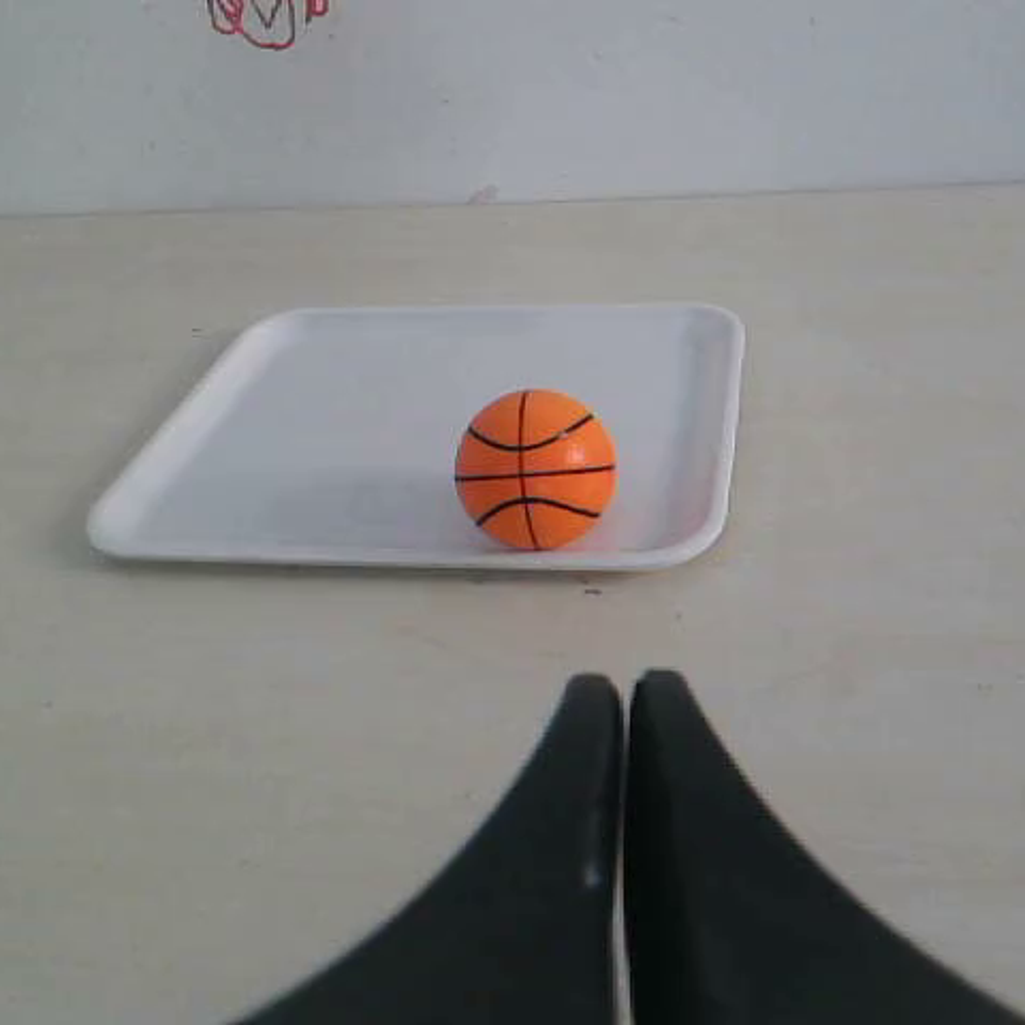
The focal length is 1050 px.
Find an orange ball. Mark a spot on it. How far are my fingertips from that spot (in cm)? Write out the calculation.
Where the fingertips would meet: at (628, 748), depth ≈ 12.0 cm
Orange ball: at (532, 472), depth ≈ 37.1 cm
Forward = object depth − fingertip depth = 37.1 − 12.0 = 25.1 cm
Right of the fingertips ≈ -3.5 cm
Down from the fingertips ≈ -3.1 cm
Total distance = √(forward² + right² + down²) = √(25.1² + (-3.5)² + (-3.1)²) = 25.5 cm
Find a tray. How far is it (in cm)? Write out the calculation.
Position in the image: (293, 428)
Edge pixels: (152, 437), (735, 437)
Apparent size = 735 − 152 = 583 px
True size ≈ 26.5 cm
Depth = focal length × true size / apparent size = 1050 × 26.5 / 583 = 47.7 cm
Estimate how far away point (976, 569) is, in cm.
37.5
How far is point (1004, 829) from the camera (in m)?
0.295
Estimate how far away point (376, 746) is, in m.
0.342
